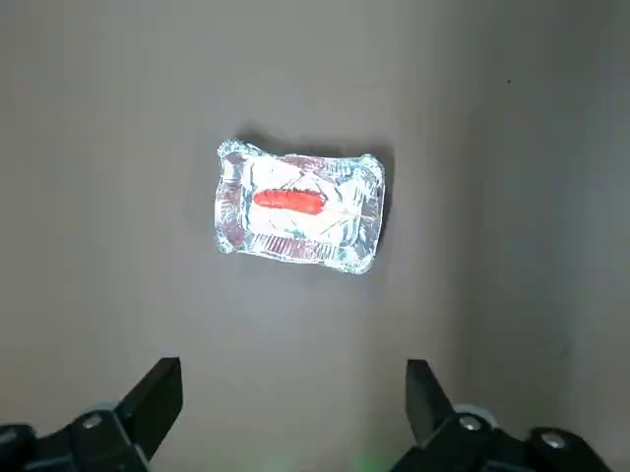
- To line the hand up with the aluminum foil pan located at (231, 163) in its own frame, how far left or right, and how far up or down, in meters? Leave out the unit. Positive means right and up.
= -0.114, 0.110
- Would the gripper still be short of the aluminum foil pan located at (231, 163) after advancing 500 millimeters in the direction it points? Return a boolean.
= false
